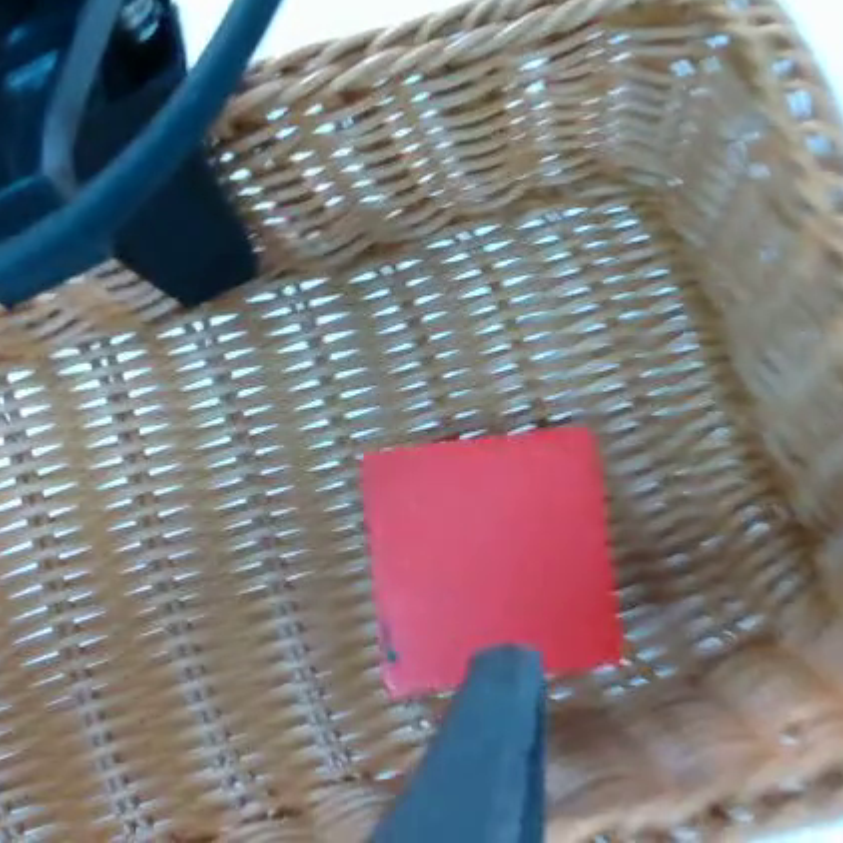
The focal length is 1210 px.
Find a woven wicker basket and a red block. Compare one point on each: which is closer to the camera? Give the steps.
Woven wicker basket: pixel (560, 198), depth ≈ 41.3 cm
Red block: pixel (486, 528), depth ≈ 25.6 cm
Depths: 25.6 < 41.3
Answer: red block
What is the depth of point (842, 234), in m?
0.300
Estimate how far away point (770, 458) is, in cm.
39.4
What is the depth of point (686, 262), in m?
0.412
